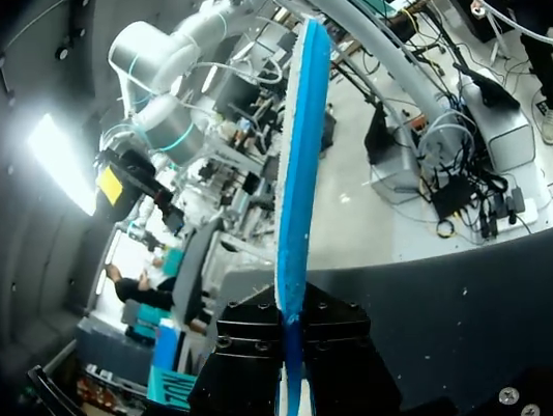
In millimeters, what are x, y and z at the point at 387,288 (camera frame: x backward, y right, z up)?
(-206, 120, -89)

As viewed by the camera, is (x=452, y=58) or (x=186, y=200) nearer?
(x=452, y=58)

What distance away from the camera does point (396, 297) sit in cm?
19.1

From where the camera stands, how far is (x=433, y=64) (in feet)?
3.488

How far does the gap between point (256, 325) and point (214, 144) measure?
2125 millimetres

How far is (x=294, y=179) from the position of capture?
0.065 meters

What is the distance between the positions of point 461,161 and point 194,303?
1.528 m

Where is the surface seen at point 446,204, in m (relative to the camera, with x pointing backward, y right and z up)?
(-0.706, 0.702, 0.012)

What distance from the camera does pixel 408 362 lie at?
13.8 cm

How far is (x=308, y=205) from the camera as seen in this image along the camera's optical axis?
68 millimetres

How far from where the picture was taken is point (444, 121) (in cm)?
60.7

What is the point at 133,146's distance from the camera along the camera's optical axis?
0.872ft

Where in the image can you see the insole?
(294, 159)

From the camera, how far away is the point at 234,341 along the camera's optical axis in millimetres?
73

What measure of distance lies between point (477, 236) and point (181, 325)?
1607 millimetres

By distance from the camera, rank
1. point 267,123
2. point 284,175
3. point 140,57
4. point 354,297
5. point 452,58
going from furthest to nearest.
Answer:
point 267,123 → point 452,58 → point 140,57 → point 354,297 → point 284,175

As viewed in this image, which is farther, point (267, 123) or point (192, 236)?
point (192, 236)

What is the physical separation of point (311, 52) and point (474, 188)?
0.953 metres
